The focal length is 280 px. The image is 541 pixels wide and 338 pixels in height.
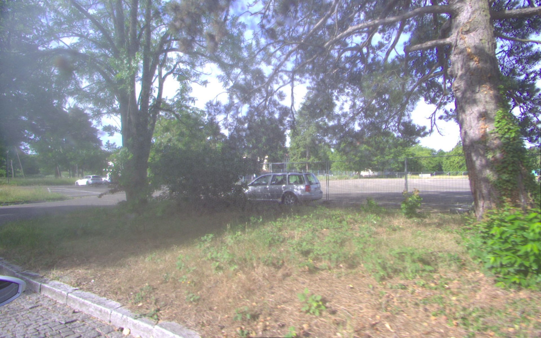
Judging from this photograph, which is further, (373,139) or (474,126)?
(373,139)

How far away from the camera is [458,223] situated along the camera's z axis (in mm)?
6705

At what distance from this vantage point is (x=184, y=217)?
8.69 metres

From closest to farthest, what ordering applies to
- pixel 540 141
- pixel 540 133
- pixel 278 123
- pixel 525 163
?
pixel 525 163 < pixel 278 123 < pixel 540 133 < pixel 540 141

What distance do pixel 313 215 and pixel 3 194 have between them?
61.2 ft

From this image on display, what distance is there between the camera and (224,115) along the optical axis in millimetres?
8353

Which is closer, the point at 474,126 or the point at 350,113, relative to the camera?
the point at 474,126

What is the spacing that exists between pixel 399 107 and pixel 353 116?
2.90 meters

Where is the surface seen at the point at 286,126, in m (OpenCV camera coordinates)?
(0.56, -1.65, 10.05)

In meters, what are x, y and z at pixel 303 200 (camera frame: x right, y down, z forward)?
(1.30, 1.04, 11.17)

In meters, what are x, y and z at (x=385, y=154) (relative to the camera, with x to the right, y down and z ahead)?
(5.23, -0.86, 12.62)

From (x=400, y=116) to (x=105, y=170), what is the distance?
416 inches

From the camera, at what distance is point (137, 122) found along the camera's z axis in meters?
7.53

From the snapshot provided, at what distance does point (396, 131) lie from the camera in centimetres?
1191

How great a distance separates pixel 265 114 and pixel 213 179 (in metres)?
2.69

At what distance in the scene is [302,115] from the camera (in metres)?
11.1

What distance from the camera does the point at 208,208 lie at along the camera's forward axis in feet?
31.3

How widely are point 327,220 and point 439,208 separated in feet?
22.8

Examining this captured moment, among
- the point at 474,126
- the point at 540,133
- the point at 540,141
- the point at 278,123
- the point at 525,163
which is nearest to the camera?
the point at 525,163

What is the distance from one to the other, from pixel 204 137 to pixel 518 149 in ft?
36.9

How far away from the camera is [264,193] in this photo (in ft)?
39.3

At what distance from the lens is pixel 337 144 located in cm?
1239

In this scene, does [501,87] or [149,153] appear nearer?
[501,87]
